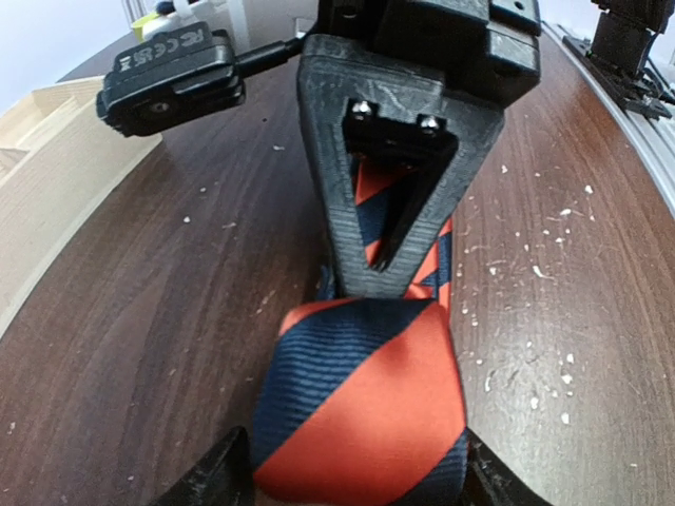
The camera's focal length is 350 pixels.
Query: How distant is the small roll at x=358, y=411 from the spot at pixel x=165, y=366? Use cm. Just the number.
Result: 8.9
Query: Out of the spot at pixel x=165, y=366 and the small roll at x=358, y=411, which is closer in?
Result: small roll at x=358, y=411
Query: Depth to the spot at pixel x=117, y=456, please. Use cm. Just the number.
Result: 9.4
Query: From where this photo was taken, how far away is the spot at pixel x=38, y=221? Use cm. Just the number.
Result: 13.5
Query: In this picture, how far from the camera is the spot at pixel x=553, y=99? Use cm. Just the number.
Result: 23.5
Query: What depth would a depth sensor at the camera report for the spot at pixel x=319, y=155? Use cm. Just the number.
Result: 9.9
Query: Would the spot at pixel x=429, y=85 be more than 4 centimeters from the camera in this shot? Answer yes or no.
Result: yes
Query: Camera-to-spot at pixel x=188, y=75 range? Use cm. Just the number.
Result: 9.5
